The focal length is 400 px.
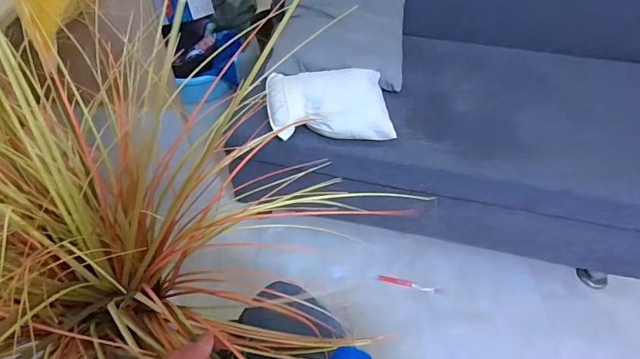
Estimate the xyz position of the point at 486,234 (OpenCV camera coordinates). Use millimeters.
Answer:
(451, 146, 1121)

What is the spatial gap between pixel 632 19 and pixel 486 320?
37.56 inches

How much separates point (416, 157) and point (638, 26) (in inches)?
32.55

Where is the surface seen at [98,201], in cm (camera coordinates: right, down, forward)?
(-23.3, 2.2, 41.1)

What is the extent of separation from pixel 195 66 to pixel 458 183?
960 mm

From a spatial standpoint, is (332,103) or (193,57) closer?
(332,103)

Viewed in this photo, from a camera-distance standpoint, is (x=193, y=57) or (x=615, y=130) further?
(x=193, y=57)

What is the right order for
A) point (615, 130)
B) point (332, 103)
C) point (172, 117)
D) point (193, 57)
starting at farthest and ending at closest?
point (193, 57)
point (172, 117)
point (615, 130)
point (332, 103)

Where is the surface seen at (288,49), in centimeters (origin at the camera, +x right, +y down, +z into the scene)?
(-8.3, -34.1, 102.0)

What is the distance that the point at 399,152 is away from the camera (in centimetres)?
89.8

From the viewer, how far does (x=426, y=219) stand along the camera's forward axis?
112.5cm

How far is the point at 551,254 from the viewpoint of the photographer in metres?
1.17

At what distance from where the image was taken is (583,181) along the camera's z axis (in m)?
1.11

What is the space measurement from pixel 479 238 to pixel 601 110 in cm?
47.3

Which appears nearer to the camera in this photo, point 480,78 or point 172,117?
point 480,78

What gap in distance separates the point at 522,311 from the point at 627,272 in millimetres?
296

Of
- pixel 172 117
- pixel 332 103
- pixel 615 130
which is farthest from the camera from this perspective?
pixel 172 117

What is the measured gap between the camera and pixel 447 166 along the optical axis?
936mm

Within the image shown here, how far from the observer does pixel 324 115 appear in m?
0.86

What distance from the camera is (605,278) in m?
1.16

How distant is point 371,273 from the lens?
1.16 metres

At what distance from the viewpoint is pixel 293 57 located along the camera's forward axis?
985mm

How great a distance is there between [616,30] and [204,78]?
131.6cm
